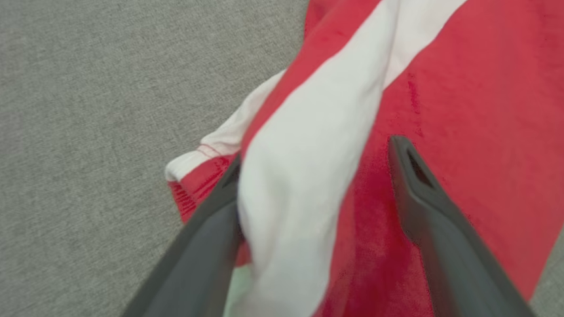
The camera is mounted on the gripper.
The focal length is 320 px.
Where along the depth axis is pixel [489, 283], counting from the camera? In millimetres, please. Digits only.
59
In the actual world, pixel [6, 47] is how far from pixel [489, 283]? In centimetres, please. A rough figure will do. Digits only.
24
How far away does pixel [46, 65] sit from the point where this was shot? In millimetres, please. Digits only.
175
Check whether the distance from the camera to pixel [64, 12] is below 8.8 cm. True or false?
false
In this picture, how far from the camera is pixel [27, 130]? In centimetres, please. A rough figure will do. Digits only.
16
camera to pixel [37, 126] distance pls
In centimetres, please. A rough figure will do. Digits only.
16
